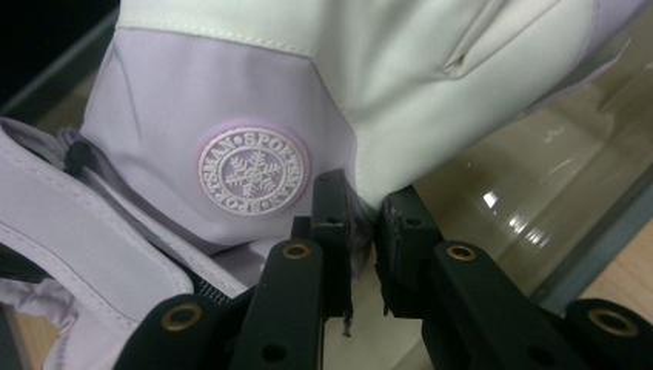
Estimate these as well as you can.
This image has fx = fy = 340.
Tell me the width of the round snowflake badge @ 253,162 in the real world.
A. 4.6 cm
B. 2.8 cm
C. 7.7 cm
B. 2.8 cm
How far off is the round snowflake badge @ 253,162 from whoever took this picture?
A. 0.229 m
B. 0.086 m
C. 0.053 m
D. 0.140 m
B. 0.086 m
